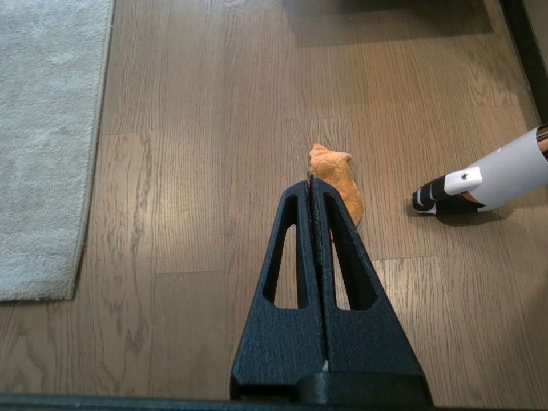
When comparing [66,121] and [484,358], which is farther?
[66,121]

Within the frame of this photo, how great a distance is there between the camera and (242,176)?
72.2cm

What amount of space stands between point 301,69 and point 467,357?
637 mm

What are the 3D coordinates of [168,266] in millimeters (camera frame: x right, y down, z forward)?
(-193, 111, 672)

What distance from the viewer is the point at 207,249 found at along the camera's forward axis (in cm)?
67.8

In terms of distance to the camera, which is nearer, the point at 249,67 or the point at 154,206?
the point at 154,206

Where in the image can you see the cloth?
[336, 177]

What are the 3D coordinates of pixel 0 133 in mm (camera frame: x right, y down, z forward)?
(-582, -152, 779)

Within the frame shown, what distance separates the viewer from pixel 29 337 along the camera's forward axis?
646 millimetres

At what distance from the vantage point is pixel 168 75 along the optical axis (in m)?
0.812

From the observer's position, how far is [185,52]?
83.0 centimetres

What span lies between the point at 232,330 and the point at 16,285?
39.8 cm

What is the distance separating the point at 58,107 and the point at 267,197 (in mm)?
501

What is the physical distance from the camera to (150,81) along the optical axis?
2.654 ft

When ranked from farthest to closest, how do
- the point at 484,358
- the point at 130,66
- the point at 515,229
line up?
the point at 130,66, the point at 515,229, the point at 484,358

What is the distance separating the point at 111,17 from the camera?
34.41 inches

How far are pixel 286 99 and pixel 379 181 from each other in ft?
0.851

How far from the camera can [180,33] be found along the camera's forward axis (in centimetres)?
85.0
